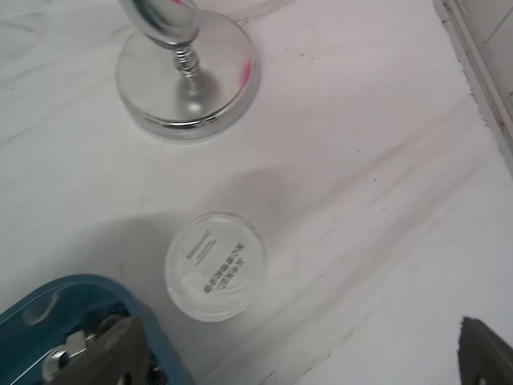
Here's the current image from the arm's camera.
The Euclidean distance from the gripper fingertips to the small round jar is 148 mm.
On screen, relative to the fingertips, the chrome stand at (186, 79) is higher.
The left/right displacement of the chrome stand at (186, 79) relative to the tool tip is 124 mm left.
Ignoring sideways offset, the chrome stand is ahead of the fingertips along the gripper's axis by 261 mm.
